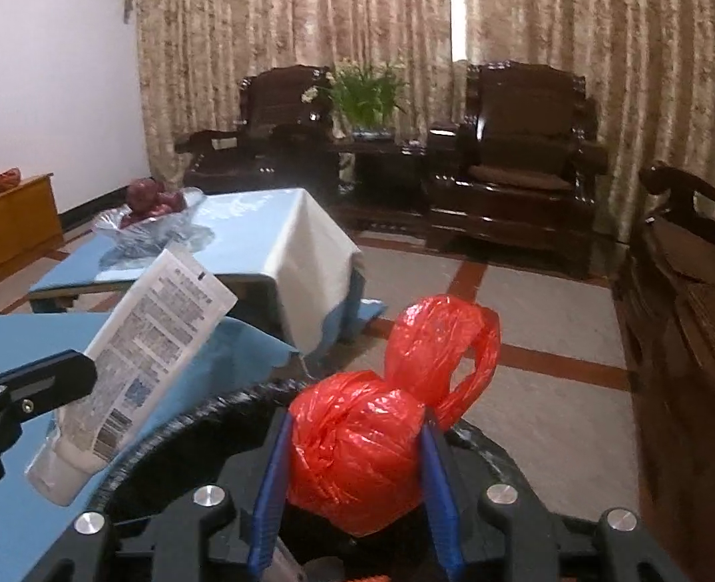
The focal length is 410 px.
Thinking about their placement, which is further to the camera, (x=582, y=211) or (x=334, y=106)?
(x=334, y=106)

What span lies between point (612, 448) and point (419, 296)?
940mm

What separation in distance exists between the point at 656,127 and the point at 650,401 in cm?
192.6

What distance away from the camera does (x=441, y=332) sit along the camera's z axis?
0.408 ft

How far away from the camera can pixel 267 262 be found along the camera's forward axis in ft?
2.29

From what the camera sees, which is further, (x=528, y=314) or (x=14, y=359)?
(x=528, y=314)

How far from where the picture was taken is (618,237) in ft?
7.17

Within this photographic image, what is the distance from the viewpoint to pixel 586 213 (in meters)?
1.58

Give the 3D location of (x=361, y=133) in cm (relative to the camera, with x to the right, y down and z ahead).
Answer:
(2.1, -86.5, 213.0)

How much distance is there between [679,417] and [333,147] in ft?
6.73

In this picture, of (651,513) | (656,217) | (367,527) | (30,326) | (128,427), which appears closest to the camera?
(367,527)

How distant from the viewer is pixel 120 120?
10.728ft

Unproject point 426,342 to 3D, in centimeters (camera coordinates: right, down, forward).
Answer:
(2.1, 1.6, 12.3)

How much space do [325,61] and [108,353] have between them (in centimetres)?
288.7

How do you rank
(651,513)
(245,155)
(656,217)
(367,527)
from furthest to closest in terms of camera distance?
1. (245,155)
2. (656,217)
3. (651,513)
4. (367,527)

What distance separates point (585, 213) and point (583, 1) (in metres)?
1.45

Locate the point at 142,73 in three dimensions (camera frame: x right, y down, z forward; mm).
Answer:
(-2115, -2197, 3248)

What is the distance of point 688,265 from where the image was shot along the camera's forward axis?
952 millimetres

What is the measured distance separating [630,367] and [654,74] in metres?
1.86

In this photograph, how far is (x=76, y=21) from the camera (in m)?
2.44

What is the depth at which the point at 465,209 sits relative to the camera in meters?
1.84

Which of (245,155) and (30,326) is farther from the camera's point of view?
(245,155)

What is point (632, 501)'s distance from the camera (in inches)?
27.54
